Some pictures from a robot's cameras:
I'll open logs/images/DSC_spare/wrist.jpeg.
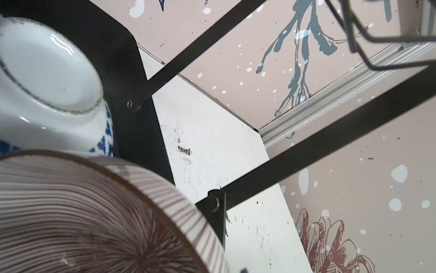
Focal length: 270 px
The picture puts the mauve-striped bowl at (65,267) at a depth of 125 mm.
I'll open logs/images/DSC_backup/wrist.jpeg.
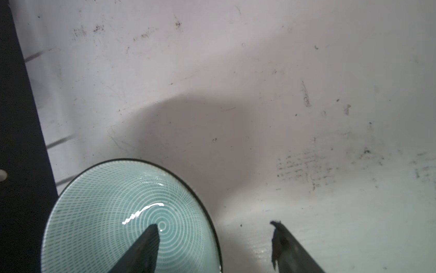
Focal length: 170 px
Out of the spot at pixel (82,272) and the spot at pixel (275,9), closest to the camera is the spot at pixel (82,272).
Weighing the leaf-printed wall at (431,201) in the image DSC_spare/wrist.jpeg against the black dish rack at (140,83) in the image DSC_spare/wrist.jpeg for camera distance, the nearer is the black dish rack.
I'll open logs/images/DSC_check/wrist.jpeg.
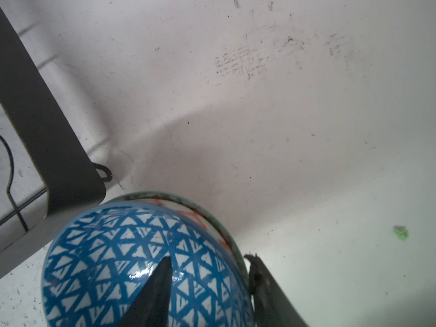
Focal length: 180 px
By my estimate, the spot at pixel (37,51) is 168 mm from the camera.
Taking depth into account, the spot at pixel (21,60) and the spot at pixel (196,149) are 147 mm apart.
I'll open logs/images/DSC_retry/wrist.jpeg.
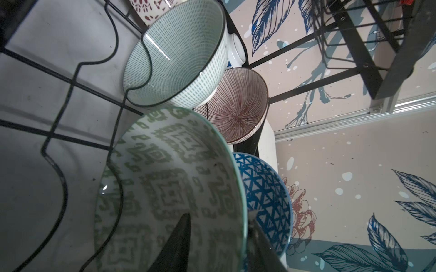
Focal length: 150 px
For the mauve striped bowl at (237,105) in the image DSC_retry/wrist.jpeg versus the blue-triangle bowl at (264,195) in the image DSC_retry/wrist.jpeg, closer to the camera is the blue-triangle bowl.
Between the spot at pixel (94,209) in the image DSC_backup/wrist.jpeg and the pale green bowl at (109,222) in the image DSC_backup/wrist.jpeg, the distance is 17 mm.
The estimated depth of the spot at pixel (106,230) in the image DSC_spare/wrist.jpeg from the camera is 125 mm.
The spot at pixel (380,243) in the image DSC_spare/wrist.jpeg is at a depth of 531 mm.
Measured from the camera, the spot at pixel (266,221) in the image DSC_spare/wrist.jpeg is 453 mm away.
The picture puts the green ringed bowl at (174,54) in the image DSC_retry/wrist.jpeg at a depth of 173 mm.
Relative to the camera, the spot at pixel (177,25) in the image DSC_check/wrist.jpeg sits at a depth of 167 mm.
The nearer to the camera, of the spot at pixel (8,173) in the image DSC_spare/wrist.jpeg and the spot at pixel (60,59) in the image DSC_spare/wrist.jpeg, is the spot at pixel (8,173) in the image DSC_spare/wrist.jpeg.
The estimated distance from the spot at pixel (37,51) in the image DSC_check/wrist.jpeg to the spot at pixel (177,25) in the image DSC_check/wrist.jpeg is 137 mm.
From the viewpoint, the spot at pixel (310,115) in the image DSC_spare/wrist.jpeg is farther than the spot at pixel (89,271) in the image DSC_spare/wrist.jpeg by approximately 557 mm.
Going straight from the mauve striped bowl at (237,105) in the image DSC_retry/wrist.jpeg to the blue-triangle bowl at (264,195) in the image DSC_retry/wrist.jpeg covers 138 mm.
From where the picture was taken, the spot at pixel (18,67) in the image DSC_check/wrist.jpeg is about 125 mm away.
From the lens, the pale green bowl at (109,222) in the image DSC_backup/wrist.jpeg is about 133 mm away.
